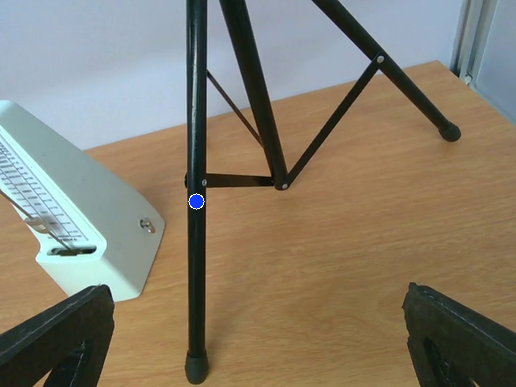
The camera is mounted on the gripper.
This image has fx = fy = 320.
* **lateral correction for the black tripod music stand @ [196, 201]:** Left
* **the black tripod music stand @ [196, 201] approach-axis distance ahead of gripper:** 12.2 centimeters
